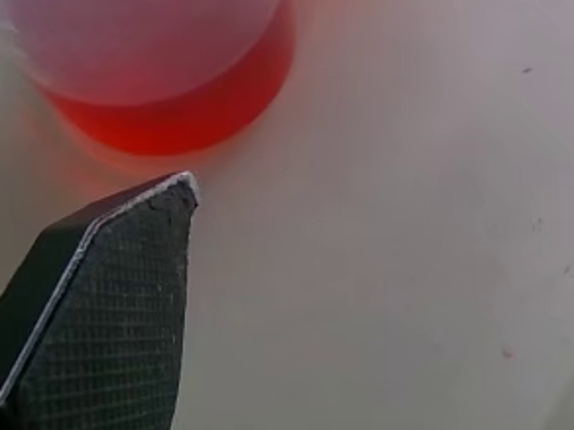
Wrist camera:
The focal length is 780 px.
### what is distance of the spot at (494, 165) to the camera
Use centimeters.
22.9 cm

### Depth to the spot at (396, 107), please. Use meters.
0.234 m

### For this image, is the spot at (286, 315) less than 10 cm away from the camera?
no

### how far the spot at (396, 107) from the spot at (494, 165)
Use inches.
1.4 in

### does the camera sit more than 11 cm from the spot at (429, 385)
yes

